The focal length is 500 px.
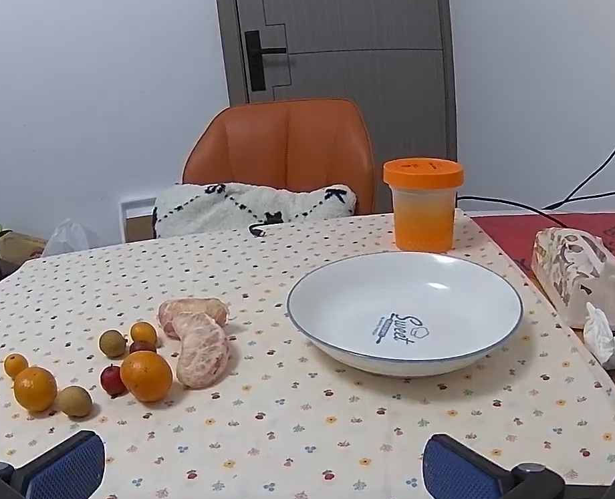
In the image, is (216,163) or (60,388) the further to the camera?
(216,163)

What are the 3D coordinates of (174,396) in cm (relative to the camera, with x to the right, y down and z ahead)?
(-10.6, 11.6, 37.5)

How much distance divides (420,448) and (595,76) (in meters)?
1.068

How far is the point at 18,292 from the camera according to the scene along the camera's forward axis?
1.986 feet

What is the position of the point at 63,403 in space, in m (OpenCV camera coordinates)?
(-0.192, 0.118, 0.346)

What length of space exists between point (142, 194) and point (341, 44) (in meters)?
0.972

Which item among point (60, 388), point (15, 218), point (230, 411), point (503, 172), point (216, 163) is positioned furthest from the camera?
point (15, 218)

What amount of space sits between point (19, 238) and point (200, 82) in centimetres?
93.3

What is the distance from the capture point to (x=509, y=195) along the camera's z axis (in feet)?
5.086

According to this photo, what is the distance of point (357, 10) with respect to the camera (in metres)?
1.749

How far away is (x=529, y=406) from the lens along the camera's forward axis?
33.1 centimetres

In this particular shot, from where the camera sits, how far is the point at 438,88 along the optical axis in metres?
1.880

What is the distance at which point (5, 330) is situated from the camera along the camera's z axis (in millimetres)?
505

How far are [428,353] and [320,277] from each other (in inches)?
5.35

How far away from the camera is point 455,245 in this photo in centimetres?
63.1

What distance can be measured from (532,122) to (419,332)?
3.799 ft

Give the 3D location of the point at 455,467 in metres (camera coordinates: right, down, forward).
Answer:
(0.037, 0.052, 0.111)

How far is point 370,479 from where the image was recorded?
28.2cm

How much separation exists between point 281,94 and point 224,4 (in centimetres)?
41.2

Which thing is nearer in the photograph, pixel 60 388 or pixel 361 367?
pixel 361 367

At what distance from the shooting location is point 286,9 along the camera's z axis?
5.656 ft

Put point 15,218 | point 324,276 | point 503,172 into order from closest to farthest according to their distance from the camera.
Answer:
1. point 324,276
2. point 503,172
3. point 15,218
